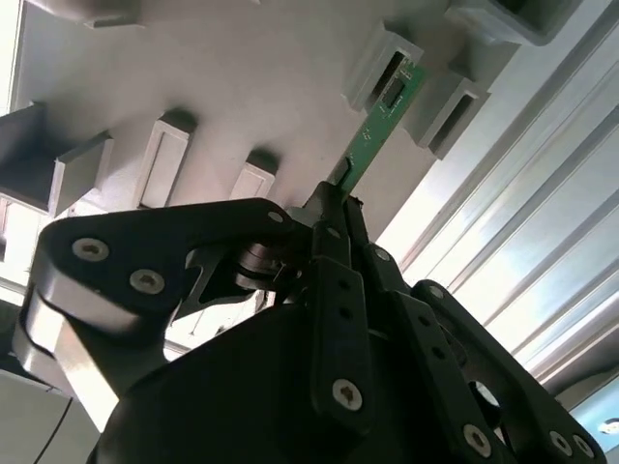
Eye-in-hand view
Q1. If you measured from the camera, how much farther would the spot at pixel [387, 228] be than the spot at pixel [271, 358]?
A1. Approximately 16.4 cm.

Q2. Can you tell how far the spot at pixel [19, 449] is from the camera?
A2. Approximately 133.3 cm.

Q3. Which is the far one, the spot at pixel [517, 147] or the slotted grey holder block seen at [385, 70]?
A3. The spot at pixel [517, 147].

